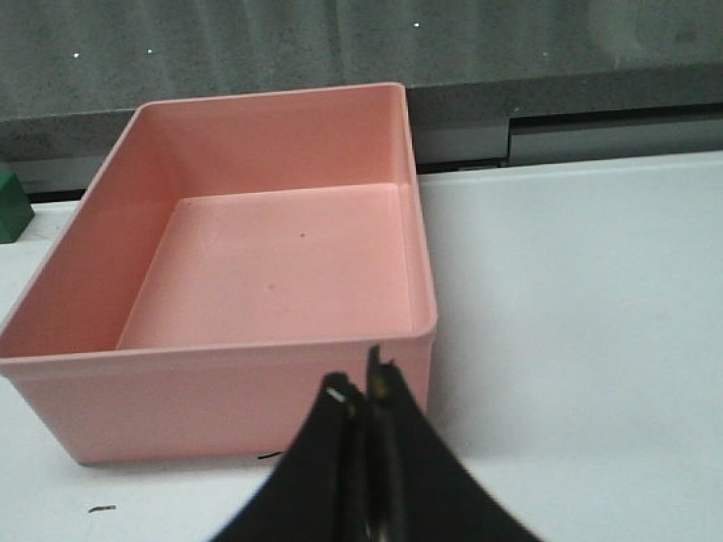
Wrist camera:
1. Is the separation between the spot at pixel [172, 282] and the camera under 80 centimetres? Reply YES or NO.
YES
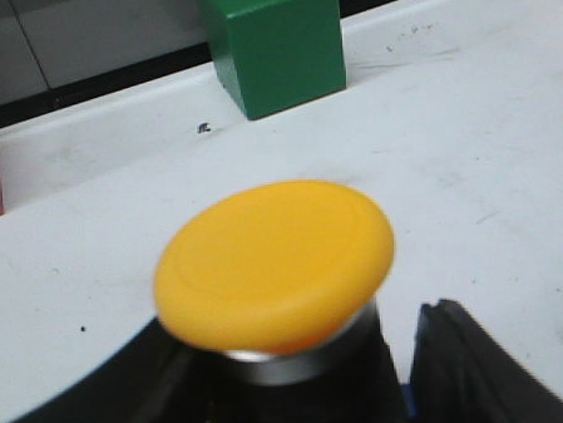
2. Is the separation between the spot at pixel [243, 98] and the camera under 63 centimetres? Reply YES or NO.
YES
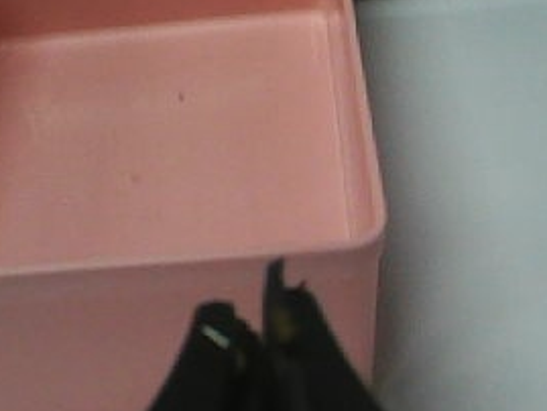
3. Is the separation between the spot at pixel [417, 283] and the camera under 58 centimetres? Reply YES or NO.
YES
